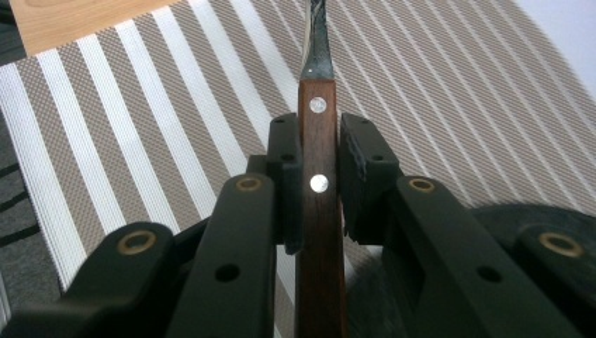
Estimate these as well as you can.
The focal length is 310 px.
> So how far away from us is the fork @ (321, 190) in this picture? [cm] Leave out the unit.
9.9
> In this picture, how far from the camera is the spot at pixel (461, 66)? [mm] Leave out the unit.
180
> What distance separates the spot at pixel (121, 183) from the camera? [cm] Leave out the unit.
15.4
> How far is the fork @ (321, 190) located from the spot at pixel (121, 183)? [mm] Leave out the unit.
111
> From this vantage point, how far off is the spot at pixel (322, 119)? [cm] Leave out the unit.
10.7
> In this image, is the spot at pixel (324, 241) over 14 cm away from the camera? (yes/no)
no
